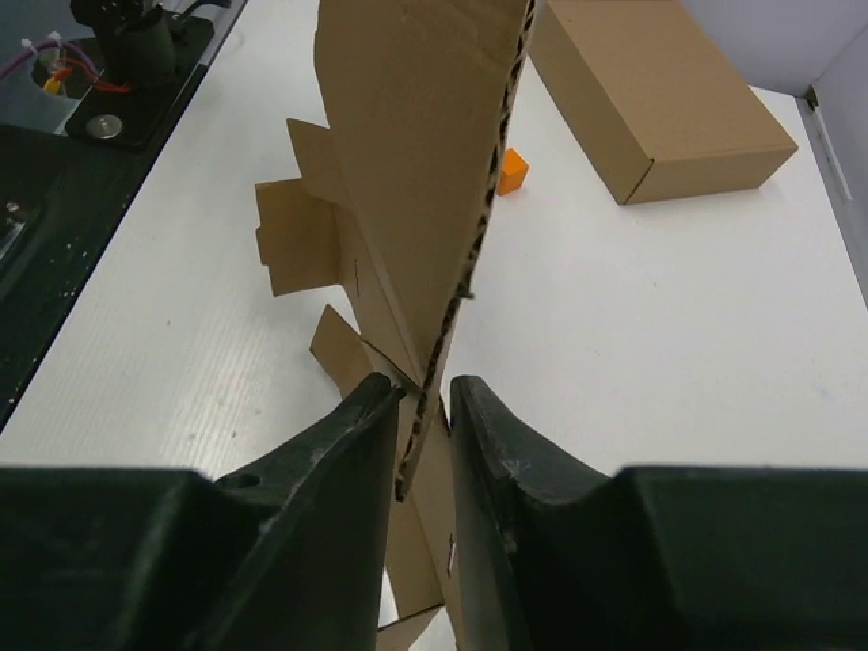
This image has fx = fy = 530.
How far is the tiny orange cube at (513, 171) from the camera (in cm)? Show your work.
Real size: about 3.7 cm
Endpoints: (510, 192), (517, 153)
Size in pixels = sqrt((517 - 510)^2 + (192 - 153)^2) = 40 px
Distance from the camera = focal length * real size / size in pixels = 530 * 3.7 / 40 = 49.0 cm
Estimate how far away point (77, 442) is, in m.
0.348
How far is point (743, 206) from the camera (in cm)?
56.9
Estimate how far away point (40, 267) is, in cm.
40.5
